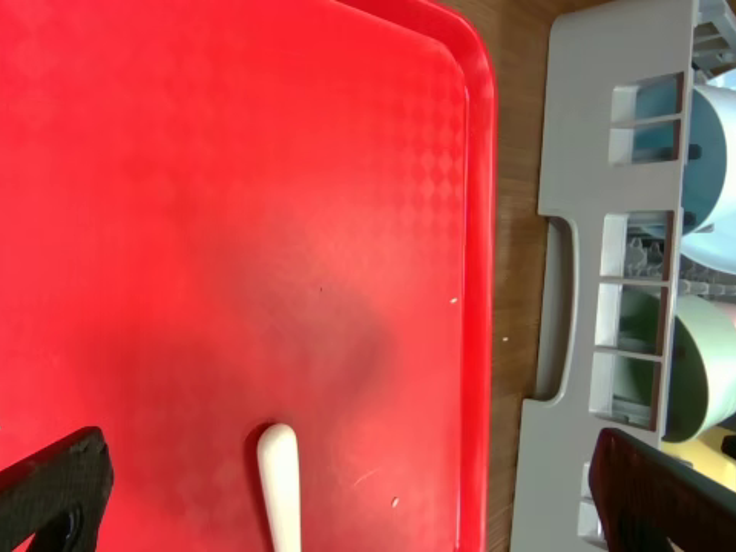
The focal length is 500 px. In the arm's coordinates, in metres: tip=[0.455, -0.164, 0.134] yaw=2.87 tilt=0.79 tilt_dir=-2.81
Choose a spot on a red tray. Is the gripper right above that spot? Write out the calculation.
Red tray: pixel (203, 166)
Going straight down, the gripper lands at: (132, 345)
Error right in the picture ≈ 0.030 m
Error up in the picture ≈ 0.077 m
Picture right, in the arm's axes = (cos(yaw), sin(yaw)) = (cos(2.87), sin(2.87)) = (-0.963, 0.268)
Picture up, in the arm's axes = (-sin(yaw), cos(yaw)) = (-0.268, -0.963)
Move = error right × picture right + error up × picture up = 0.030 × (-0.963, 0.268) + 0.077 × (-0.268, -0.963) = (-0.050, -0.066) m
Target = tip + move = (0.455, -0.164) + (-0.050, -0.066) = (0.405, -0.230) m
Length of the move = √((-0.050)² + (-0.066)²) = 0.083 m
Lined up (within 0.02 m)? 0.083 ≥ 0.02, so no
